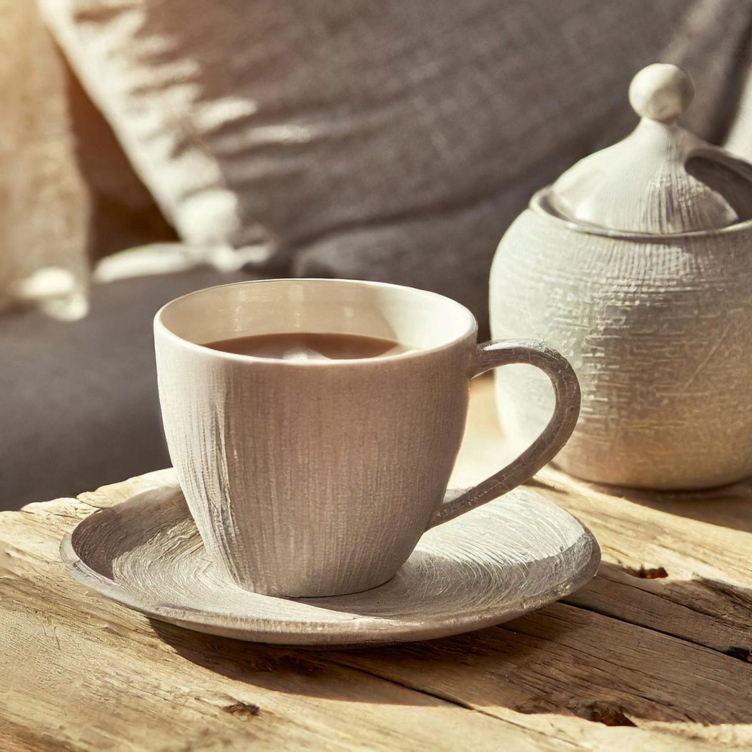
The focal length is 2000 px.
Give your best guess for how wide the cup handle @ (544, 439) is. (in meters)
0.033
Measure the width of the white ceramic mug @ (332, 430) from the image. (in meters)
0.114
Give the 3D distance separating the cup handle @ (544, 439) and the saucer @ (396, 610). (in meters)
0.066
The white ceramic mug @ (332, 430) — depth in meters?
0.540
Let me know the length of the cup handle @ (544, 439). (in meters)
0.058
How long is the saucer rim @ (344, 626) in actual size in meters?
0.140
